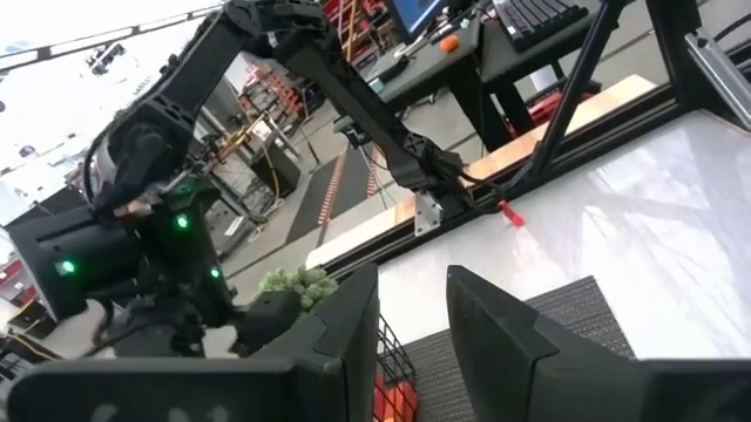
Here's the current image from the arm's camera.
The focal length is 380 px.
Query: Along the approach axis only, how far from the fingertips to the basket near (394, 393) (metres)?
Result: Roughly 0.247 m.
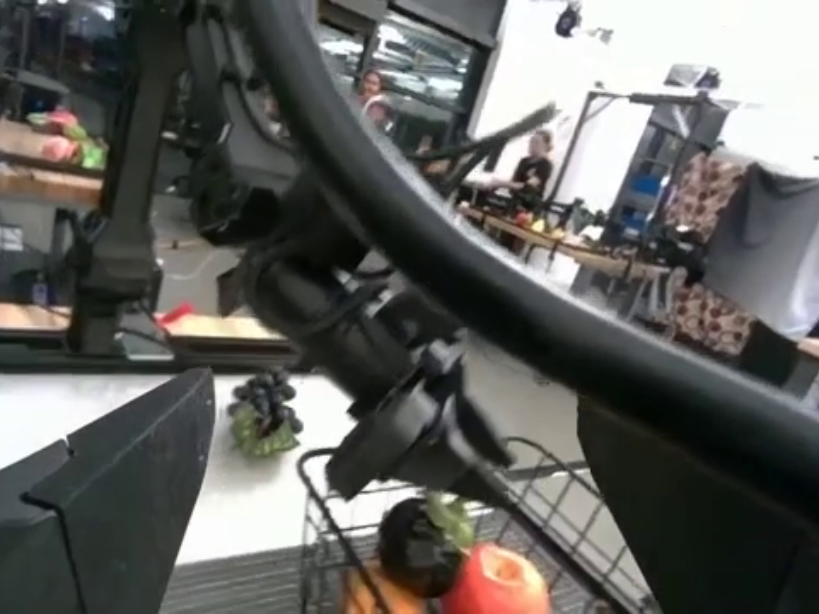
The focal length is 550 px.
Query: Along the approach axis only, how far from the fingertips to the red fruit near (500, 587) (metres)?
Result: Roughly 0.184 m.
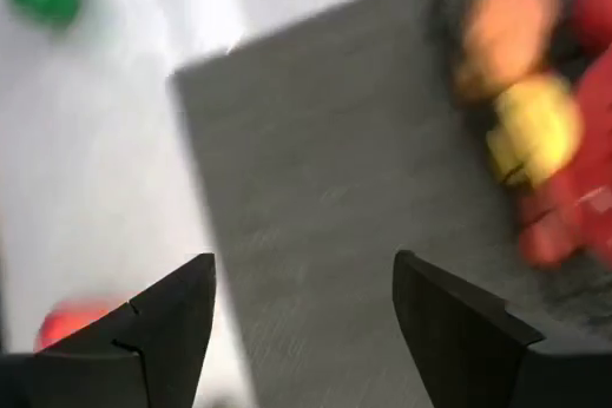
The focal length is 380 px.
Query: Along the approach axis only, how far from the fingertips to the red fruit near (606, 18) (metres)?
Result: Roughly 0.185 m.
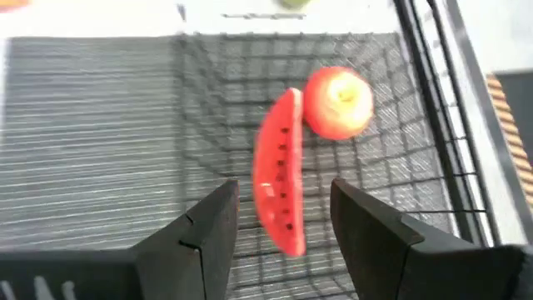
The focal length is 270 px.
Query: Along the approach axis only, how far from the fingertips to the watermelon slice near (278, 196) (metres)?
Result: Roughly 0.128 m.
